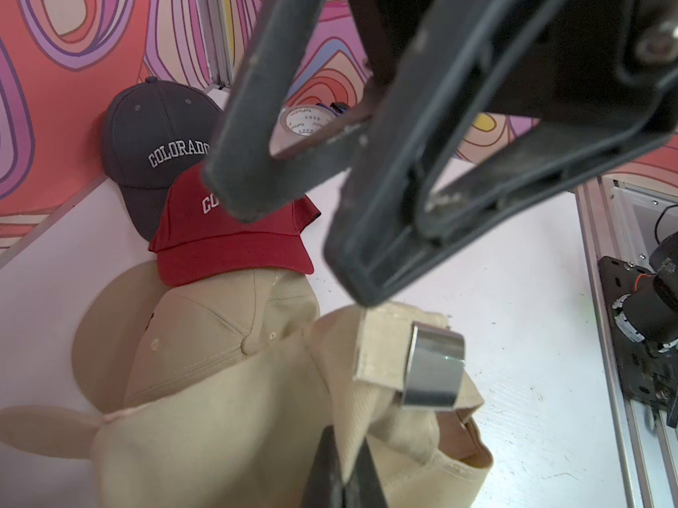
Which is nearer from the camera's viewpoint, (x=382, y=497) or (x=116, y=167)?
(x=382, y=497)

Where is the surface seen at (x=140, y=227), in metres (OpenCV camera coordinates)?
(-0.264, -0.033, 0.450)

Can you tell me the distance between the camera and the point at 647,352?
1.308 feet

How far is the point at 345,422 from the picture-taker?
0.295 feet

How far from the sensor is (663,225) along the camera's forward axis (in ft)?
1.822

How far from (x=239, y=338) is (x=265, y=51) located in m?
0.245

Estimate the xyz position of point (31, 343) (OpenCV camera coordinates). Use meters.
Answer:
(-0.320, 0.087, 0.351)

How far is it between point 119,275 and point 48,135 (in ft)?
0.725

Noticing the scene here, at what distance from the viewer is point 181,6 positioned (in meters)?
0.601

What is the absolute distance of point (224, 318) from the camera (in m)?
0.277

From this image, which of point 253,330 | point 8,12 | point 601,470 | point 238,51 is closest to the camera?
point 253,330

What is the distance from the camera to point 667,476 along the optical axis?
33.0 cm

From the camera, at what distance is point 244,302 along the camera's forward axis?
0.960 ft

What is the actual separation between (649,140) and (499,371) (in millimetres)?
357

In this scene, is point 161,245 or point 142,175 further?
point 142,175

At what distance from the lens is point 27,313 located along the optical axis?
370 millimetres

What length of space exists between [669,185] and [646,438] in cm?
46.8
